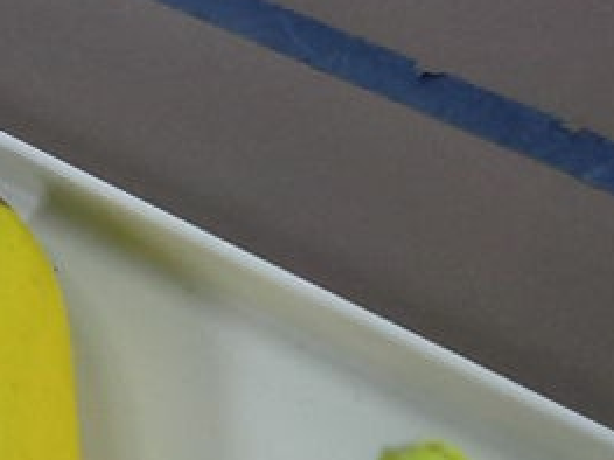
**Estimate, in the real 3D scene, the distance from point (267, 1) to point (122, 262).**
The straight-line distance between point (267, 1) and point (122, 262) is 65 mm.

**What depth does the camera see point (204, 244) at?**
The distance between the lens and point (204, 244) is 218 mm.

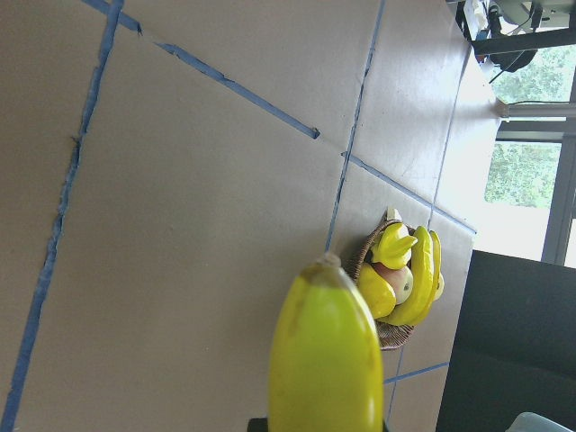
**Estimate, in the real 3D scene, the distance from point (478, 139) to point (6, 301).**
The straight-line distance between point (478, 139) and point (6, 301) is 1154 mm.

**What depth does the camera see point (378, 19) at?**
The distance between the lens and point (378, 19) is 664 mm.

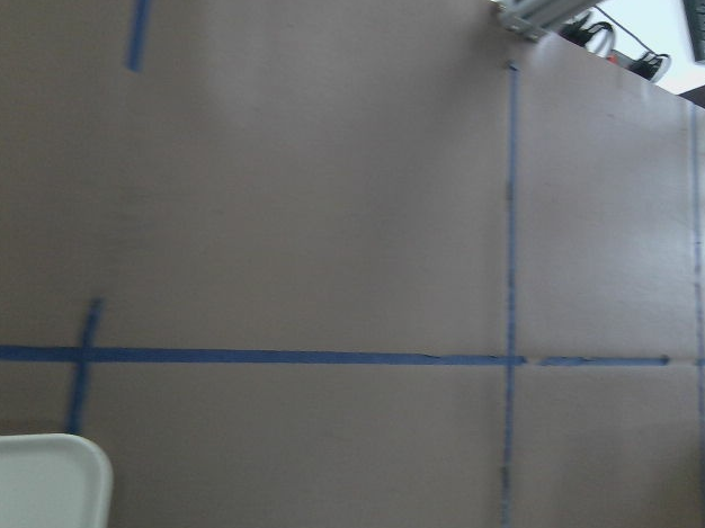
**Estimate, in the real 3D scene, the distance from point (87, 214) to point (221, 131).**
The straight-line distance between point (87, 214) and point (221, 131) is 118 mm.

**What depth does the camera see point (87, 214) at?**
The distance between the lens and point (87, 214) is 353 mm.

